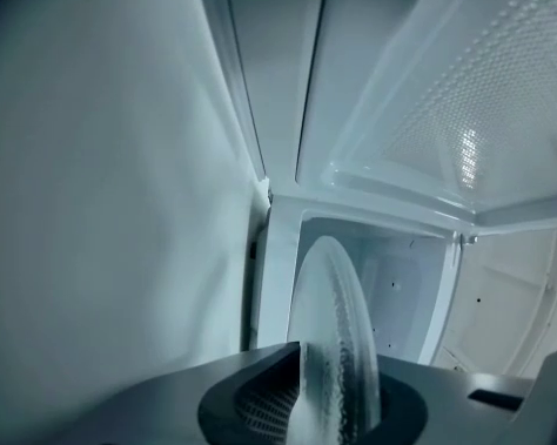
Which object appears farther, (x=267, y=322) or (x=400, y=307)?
(x=400, y=307)

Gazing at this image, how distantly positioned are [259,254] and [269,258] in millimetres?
19

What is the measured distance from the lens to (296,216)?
0.154 metres

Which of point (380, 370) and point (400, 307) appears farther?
point (400, 307)

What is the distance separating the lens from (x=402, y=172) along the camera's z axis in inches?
3.64

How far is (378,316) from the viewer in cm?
27.8

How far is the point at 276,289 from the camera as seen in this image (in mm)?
147

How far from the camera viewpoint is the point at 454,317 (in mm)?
128

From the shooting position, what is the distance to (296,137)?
3.06 inches

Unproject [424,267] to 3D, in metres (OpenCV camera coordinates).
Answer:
(0.187, 0.052, 0.175)

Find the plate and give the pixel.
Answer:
[335,338]

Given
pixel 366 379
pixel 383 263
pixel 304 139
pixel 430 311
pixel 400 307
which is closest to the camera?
pixel 366 379

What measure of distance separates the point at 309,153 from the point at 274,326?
5.61 inches

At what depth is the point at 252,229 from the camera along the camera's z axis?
17.8 cm

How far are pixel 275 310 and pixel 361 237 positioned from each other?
295mm

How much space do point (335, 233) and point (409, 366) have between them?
0.338 meters

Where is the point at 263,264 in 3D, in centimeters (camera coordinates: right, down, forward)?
(-1.3, 3.7, 15.2)

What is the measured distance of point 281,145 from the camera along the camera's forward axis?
0.278 feet
